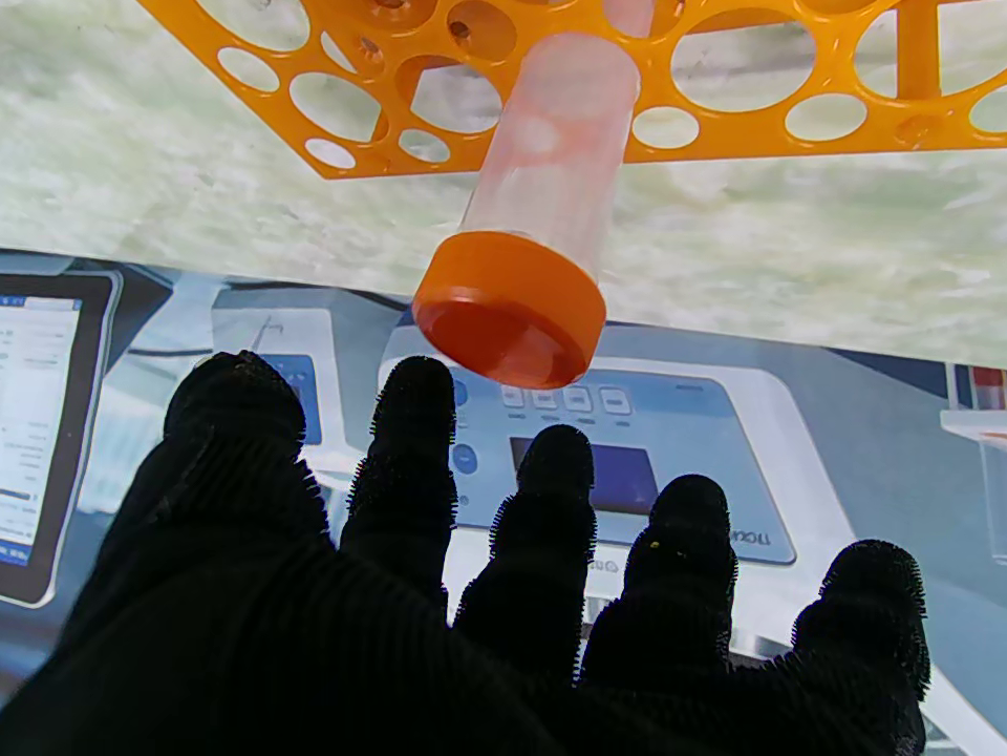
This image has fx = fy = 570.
Suppose the orange cap located at (x=510, y=306) slid a tiny bit left within the picture. Would its on-screen distance from the test tube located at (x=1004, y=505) grow?
[A] no
[B] yes
Answer: B
Would moving the test tube a bit to the right, as the camera sees it, bring it sideways closer to the orange cap located at (x=510, y=306)?
[A] yes
[B] no
Answer: B
With y measured downward from the top of the image, whose center has the lower y number, the orange cap located at (x=510, y=306) or the test tube?
[A] the test tube
[B] the orange cap
Answer: B
Lowering the maximum range of a depth filter until one of the orange cap located at (x=510, y=306) or the test tube is dropped, which goes first?
[A] the orange cap
[B] the test tube
Answer: B
Assuming the orange cap located at (x=510, y=306) and the test tube were identical in real size, which would cover fewer pixels, the test tube or the orange cap located at (x=510, y=306)?
[A] the orange cap
[B] the test tube
Answer: B
